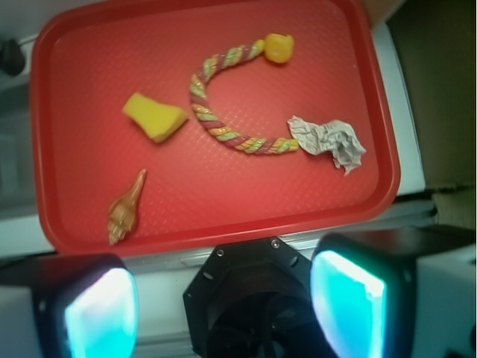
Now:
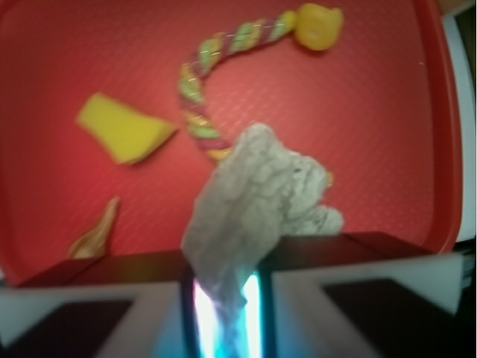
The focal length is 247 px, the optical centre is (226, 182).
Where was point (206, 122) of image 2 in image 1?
[208, 111]
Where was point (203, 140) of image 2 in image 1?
[207, 122]
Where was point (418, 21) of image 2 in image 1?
[350, 39]
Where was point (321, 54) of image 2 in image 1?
[283, 66]
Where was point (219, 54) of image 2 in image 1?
[216, 67]
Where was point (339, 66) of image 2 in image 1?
[296, 73]
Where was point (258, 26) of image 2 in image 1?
[240, 49]
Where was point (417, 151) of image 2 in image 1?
[357, 125]
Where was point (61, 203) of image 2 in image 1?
[102, 175]
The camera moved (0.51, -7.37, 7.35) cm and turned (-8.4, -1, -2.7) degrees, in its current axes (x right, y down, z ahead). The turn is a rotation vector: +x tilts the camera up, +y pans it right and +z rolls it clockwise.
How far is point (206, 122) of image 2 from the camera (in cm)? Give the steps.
Same point in image 1: (208, 111)
Lens distortion: small
With the camera's turn undone = (208, 111) rotated by (8.4, 1, 2.7) degrees = (216, 69)
Parallax in y = 69 - 122 = -53 px
Pixels from centre = 69 - 182 = -113 px
Depth = (focal length * move down - pixels from centre * move ahead) / parallax = (247 * (-7.37) - (-113) * 7.35) / (-53) = (-1820.39 - (-830.55)) / (-53) = -989.84 / (-53) = 18.7 cm
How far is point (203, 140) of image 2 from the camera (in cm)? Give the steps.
Same point in image 1: (207, 122)
Lens distortion: small
With the camera's turn undone = (207, 122) rotated by (8.4, 1, 2.7) degrees = (214, 81)
Parallax in y = 81 - 140 = -59 px
Pixels from centre = 81 - 182 = -101 px
Depth = (focal length * move down - pixels from centre * move ahead) / parallax = (247 * (-7.37) - (-101) * 7.35) / (-59) = (-1820.39 - (-742.35)) / (-59) = -1078.04 / (-59) = 18.3 cm
